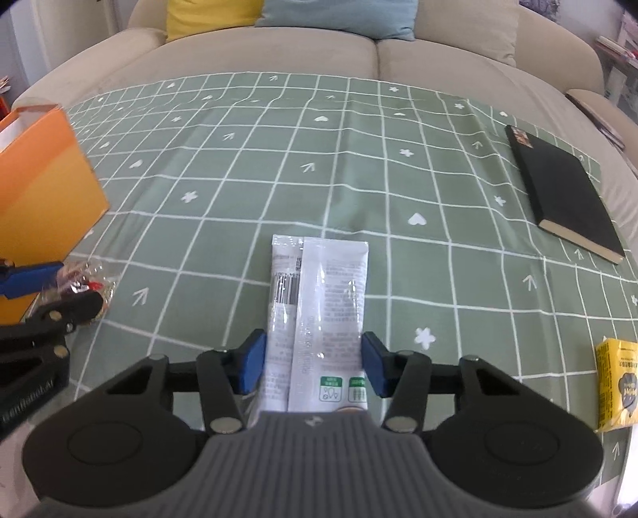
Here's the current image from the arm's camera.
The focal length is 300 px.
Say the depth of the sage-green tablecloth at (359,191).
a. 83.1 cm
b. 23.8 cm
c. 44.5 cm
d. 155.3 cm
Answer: b
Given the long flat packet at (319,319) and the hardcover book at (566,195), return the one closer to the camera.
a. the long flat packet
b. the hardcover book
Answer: a
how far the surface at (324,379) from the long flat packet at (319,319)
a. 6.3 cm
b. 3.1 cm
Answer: b
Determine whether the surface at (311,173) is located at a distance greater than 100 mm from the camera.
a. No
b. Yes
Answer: b
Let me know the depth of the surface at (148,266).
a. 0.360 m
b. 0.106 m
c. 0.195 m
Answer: c
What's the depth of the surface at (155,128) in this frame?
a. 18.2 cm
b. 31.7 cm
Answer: b
